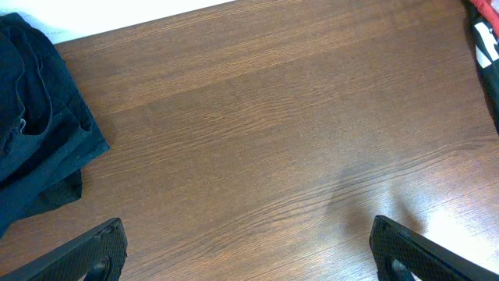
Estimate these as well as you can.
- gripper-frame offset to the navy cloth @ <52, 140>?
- 292 millimetres to the left, 90 millimetres down, 260 millimetres forward
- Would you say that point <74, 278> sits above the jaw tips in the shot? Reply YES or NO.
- NO
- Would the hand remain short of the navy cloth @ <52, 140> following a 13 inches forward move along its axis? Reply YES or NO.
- NO
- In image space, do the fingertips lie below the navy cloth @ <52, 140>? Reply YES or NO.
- YES
